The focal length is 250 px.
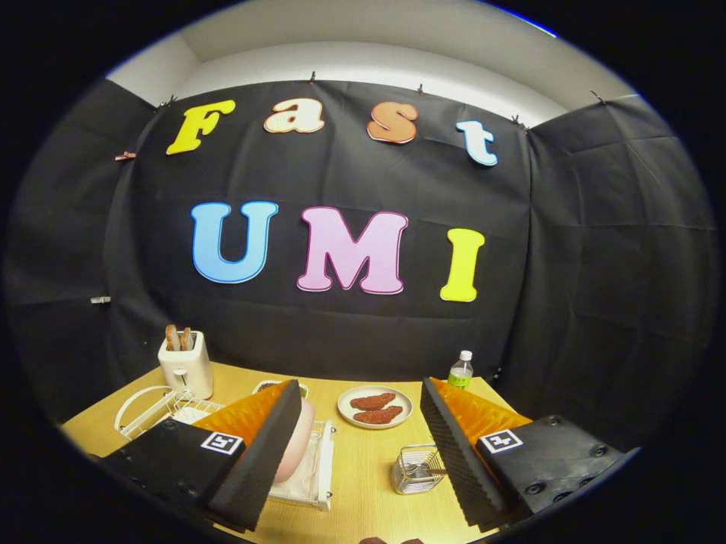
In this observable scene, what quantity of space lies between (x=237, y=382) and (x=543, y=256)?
1242mm

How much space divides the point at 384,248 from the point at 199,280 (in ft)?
2.073

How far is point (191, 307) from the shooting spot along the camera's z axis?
2.299ft

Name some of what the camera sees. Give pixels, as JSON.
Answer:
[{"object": "table", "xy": [359, 469]}]

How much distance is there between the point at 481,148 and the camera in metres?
0.841

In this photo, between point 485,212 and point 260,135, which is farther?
point 485,212

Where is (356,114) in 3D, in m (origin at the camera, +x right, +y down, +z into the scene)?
(-0.026, -0.684, 0.751)

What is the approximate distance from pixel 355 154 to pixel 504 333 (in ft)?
3.244

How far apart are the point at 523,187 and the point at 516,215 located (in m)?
0.176

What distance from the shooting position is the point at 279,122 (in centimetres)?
71.5

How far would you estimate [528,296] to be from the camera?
2.890ft

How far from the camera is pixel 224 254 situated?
2.320 ft

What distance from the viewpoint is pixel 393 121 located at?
781 millimetres

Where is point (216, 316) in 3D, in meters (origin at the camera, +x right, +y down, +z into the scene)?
(-0.492, 0.167, 0.714)

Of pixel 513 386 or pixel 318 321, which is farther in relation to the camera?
pixel 513 386

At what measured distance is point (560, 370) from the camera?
0.648 m

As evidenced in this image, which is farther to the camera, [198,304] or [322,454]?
[198,304]

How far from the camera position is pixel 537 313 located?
0.827 m
